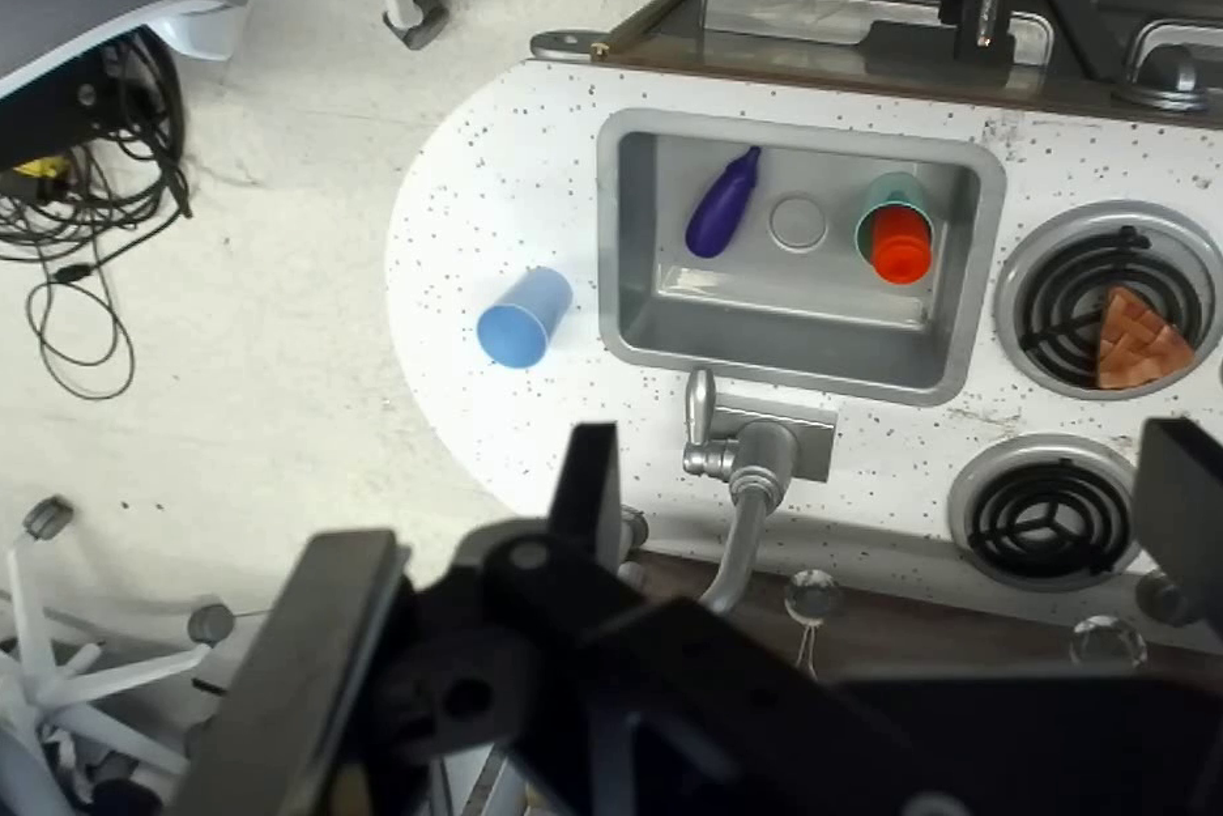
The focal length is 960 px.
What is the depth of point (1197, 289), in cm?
56.6
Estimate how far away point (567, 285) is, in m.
0.678
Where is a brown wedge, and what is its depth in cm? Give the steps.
Location: (1138, 341)
Edges: (1143, 389), (1149, 302)
Apparent span = √((1149 - 1143)² + (389 - 302)²) = 87 px
Actual span ≈ 5.6 cm
Distance from the camera = focal length · actual span / apparent span = 960 · 5.6 / 87 = 61.8 cm
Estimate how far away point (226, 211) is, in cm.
152.5
